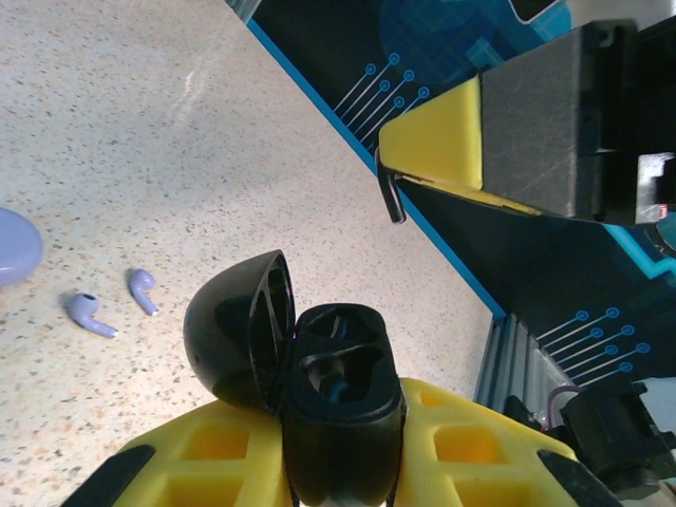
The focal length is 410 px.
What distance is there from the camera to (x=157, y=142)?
37.6 cm

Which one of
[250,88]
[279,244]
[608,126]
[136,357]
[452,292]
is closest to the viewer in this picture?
[608,126]

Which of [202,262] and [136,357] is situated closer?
[136,357]

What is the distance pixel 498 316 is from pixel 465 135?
0.639m

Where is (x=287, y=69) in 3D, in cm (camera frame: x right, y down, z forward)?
(-8.9, -32.5, 72.4)

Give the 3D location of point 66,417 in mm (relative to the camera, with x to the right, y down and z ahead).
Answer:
(-140, 85, 210)

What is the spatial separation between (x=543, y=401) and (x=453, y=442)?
0.618 metres

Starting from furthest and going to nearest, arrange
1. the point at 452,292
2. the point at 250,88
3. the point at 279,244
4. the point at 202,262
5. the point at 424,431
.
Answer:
the point at 452,292, the point at 250,88, the point at 279,244, the point at 202,262, the point at 424,431

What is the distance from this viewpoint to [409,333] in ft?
1.532

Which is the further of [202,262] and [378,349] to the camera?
[202,262]

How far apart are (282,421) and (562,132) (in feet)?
0.397

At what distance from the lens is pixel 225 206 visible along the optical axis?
0.386 m

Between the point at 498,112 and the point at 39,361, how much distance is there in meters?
0.248

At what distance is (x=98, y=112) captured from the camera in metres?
0.348

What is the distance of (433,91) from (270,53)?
0.294 m

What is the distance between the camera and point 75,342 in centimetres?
23.3

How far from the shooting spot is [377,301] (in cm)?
46.3

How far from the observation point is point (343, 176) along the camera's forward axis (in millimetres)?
590

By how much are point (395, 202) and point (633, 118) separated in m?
0.084

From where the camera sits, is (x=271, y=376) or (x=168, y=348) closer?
(x=271, y=376)

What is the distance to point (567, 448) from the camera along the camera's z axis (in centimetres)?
6.3

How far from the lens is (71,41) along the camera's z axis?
14.83 inches

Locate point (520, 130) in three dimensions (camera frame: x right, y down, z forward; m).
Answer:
(0.058, -0.039, 0.130)
